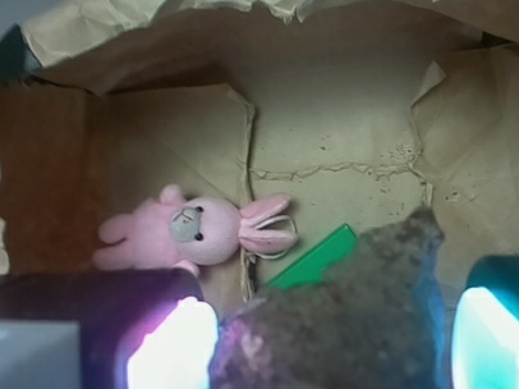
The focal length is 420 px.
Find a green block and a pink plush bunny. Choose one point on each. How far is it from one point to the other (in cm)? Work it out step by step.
Green block: at (307, 270), depth ≈ 24.5 cm
Pink plush bunny: at (171, 232), depth ≈ 22.5 cm
Offset in the image plane ≈ 7.7 cm
Depth offset = 24.5 - 22.5 = 2.0 cm
Distance = √(offset in the image plane² + depth offset²) = √(7.7² + 2.0²) = 8.0 cm
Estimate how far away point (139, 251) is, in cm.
23.4
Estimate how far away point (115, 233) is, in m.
0.237
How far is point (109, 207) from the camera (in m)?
0.264
